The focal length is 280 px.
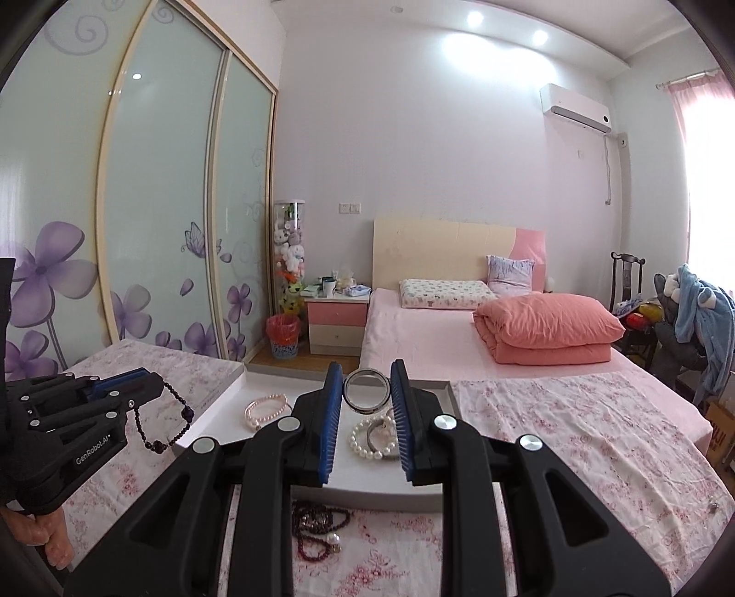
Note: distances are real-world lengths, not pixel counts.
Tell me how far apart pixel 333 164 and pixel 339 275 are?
36.63 inches

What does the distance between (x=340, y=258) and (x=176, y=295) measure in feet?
4.506

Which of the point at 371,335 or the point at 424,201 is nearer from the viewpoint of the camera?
the point at 371,335

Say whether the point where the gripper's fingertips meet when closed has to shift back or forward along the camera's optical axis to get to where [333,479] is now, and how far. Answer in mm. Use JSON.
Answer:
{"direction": "forward", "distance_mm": 122}

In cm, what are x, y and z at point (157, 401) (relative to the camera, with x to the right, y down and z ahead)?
(-32.9, 16.2, 33.2)

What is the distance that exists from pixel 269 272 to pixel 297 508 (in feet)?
7.583

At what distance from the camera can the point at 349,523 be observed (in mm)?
196

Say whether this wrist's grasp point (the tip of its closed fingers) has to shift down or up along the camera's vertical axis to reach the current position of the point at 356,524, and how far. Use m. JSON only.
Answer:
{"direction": "down", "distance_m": 0.167}

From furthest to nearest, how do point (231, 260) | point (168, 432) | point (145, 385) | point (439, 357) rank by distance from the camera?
point (231, 260)
point (439, 357)
point (168, 432)
point (145, 385)

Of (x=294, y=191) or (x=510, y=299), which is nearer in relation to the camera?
(x=510, y=299)

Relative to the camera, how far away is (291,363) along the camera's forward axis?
1975 mm

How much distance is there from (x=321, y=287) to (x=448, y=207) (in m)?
1.200

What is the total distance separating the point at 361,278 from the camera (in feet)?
7.661

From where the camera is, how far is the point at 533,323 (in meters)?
1.039

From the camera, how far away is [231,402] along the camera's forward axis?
0.364 meters

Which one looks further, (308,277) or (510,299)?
(308,277)

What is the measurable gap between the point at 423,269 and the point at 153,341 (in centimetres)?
189.4

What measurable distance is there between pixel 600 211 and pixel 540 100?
4.049ft

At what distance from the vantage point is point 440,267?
7.144ft

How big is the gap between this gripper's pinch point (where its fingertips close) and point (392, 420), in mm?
230

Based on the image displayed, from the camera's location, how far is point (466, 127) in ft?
6.452

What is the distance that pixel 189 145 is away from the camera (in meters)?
1.132

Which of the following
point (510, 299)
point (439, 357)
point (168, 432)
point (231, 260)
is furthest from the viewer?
point (231, 260)

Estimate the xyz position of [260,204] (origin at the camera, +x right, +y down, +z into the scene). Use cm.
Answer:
(-85.4, -75.3, 207.6)

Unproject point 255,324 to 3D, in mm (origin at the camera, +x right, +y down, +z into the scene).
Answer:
(-878, 207, 2109)

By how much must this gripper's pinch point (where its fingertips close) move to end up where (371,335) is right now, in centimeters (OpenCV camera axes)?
(2.0, 15.2, 129.5)

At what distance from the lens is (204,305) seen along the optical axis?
4.764 feet
